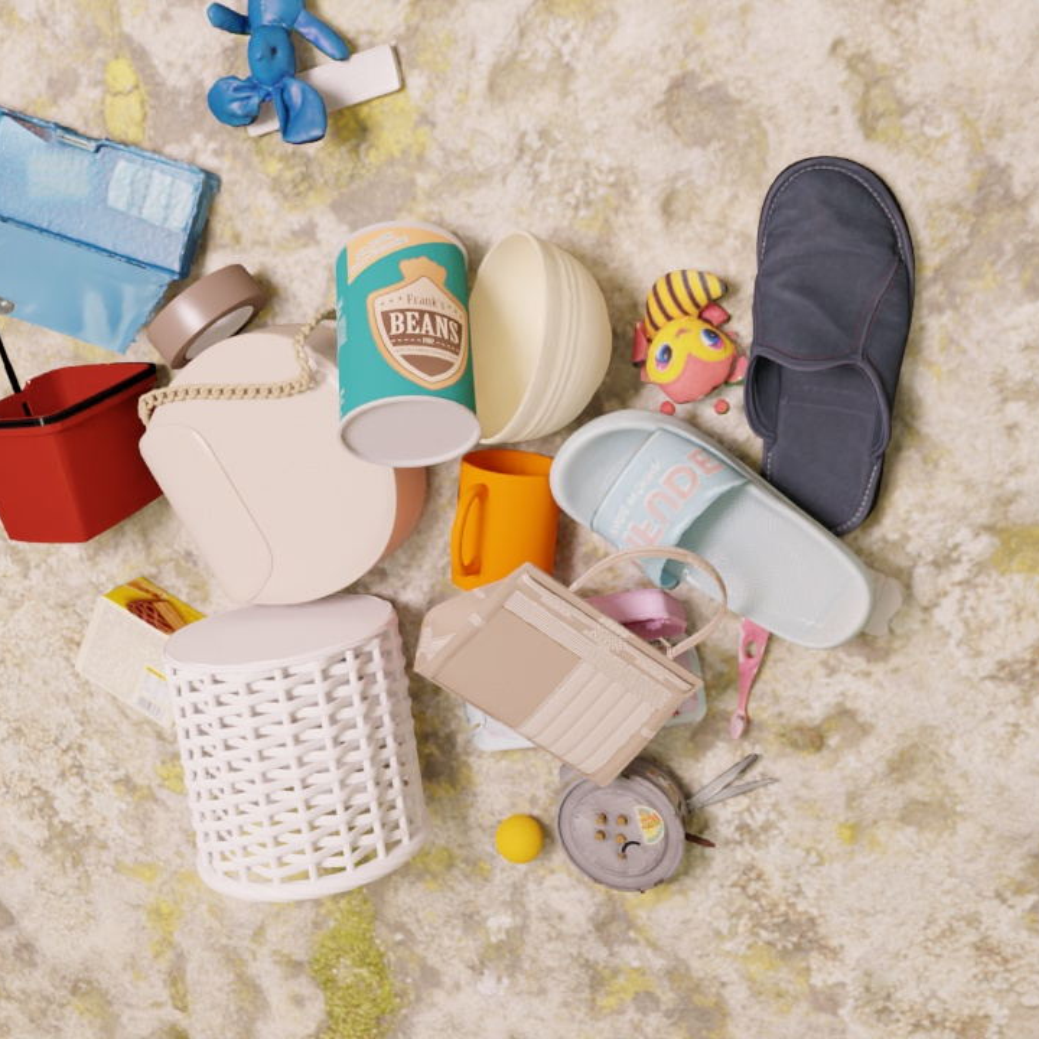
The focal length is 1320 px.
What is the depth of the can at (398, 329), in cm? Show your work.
Edges: (401, 222), (410, 467)
Physical size parallel to the image plane ≈ 17.5 cm
Size in the image = √((410 − 401)² + (467 − 222)²) = 245 px
Depth = focal length × physical size / size in the image = 1320 × 17.5 / 245 = 94.3 cm
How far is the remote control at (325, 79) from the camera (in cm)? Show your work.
Edges: (246, 127), (401, 76)
Physical size parallel to the image plane ≈ 12.3 cm
Size in the image = √((401 − 246)² + (127 − 76)²) = 163 px
Depth = focal length × physical size / size in the image = 1320 × 12.3 / 163 = 99.6 cm
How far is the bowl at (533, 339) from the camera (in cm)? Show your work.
Edges: (528, 233), (528, 441)
Physical size parallel to the image plane ≈ 14.8 cm
Size in the image = 441 − 233 = 208 px
Depth = focal length × physical size / size in the image = 1320 × 14.8 / 208 = 93.9 cm
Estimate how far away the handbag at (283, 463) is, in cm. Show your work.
Edges: (209, 347), (356, 582)
Physical size parallel to the image plane ≈ 21.7 cm
Size in the image = √((356 − 209)² + (582 − 347)²) = 277 px
Depth = focal length × physical size / size in the image = 1320 × 21.7 / 277 = 103.4 cm
